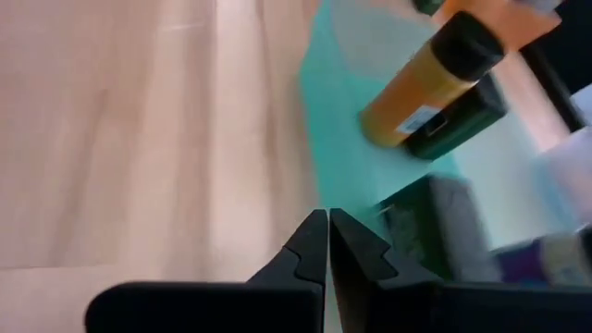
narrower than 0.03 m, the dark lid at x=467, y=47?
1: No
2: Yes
1
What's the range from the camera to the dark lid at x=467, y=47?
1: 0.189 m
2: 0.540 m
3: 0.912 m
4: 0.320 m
1
